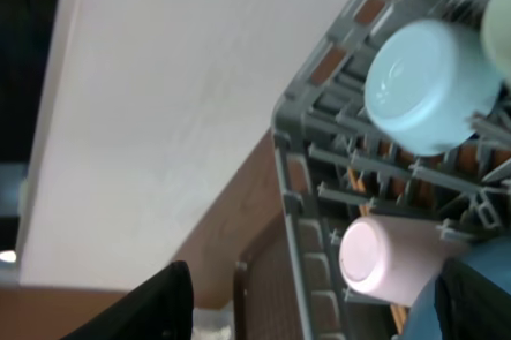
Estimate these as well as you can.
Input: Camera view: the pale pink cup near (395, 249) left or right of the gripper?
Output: right
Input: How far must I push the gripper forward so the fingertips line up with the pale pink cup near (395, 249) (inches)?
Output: 5.5
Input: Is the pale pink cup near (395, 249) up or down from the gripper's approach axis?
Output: down
